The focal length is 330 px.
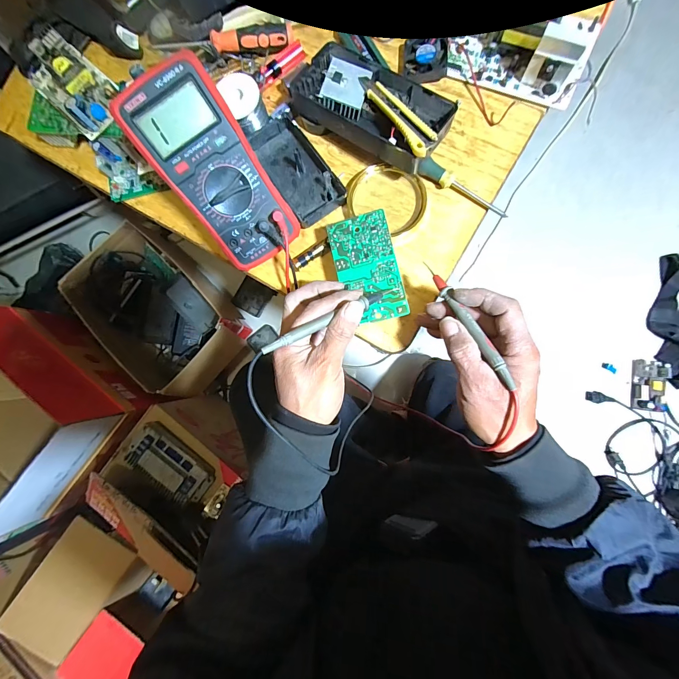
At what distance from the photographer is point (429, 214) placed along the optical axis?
0.379m

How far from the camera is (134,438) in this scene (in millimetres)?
639

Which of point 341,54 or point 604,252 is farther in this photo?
point 604,252

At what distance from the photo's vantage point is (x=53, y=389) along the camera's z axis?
0.604 m

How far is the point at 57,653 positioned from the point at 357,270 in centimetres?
103.6

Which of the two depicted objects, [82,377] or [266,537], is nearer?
[266,537]

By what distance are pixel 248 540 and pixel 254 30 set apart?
1.789ft

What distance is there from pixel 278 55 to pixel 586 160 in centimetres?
88.0

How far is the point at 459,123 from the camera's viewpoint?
0.383 m

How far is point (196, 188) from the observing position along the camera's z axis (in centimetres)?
32.1

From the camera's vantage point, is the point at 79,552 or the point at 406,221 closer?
the point at 406,221

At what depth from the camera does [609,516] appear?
259mm

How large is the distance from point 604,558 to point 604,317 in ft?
2.626

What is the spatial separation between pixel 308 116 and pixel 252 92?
6.4 centimetres

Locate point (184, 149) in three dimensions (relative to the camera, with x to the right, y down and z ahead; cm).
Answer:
(-14.5, -17.8, 30.6)

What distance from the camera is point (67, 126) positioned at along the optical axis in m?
0.396

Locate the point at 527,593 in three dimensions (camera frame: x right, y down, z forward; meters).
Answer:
(0.153, 0.207, 0.267)

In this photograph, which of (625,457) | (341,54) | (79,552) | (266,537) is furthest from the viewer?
(625,457)

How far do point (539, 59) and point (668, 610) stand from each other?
50.0 cm

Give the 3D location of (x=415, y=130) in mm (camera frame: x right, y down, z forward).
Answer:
(75, -208, 325)

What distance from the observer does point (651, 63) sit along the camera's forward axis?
2.858ft

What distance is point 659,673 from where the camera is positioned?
19.0 cm

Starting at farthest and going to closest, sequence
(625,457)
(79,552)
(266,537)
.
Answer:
(625,457)
(79,552)
(266,537)
